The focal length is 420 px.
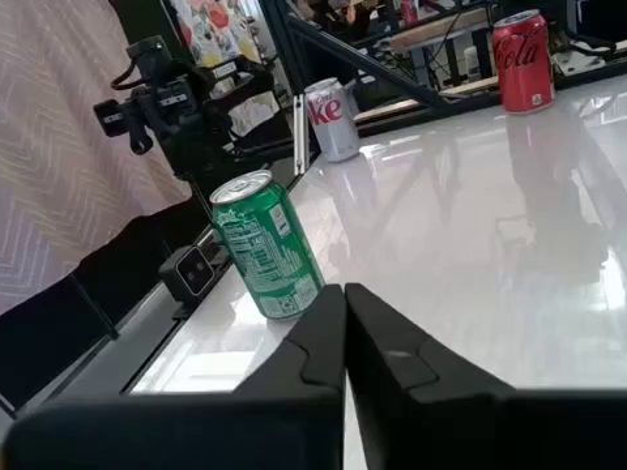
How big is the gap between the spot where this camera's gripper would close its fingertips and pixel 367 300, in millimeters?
19

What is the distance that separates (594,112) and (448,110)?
0.766ft

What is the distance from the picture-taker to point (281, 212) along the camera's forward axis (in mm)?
332

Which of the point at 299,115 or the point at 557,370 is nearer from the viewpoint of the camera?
the point at 557,370

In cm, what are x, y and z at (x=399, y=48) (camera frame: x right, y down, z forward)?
(40.1, -87.4, 197.2)

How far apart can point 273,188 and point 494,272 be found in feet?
0.60

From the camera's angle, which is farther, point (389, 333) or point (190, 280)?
point (190, 280)

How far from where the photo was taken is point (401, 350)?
0.07 m

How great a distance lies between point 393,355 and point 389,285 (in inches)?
11.54

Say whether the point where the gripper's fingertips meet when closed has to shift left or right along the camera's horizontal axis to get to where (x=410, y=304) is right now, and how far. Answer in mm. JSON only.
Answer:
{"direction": "right", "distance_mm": 66}

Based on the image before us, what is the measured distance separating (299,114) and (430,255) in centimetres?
41.3

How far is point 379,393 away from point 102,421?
5.3cm

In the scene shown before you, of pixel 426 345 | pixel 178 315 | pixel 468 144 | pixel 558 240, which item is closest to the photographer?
pixel 426 345

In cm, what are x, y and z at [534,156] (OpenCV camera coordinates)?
(23.9, -8.5, 45.5)

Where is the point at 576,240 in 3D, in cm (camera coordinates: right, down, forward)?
(19.9, 0.4, 31.9)

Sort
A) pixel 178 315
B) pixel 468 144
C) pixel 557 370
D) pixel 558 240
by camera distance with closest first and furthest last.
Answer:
pixel 557 370
pixel 558 240
pixel 178 315
pixel 468 144

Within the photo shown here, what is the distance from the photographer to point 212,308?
427 mm

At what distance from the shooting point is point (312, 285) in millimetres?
363

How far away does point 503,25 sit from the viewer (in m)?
0.56

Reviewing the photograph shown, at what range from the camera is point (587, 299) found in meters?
0.27

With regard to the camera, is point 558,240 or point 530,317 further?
point 558,240

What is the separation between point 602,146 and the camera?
0.42 metres

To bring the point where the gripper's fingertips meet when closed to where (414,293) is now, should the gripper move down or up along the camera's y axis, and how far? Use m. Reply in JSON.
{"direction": "down", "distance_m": 0.028}

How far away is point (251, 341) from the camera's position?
0.36m

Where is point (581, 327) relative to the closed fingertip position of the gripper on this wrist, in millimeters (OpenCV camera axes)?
(153, 37, 144)

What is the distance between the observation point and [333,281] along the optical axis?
390 millimetres

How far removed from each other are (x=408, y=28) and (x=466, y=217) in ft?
6.43
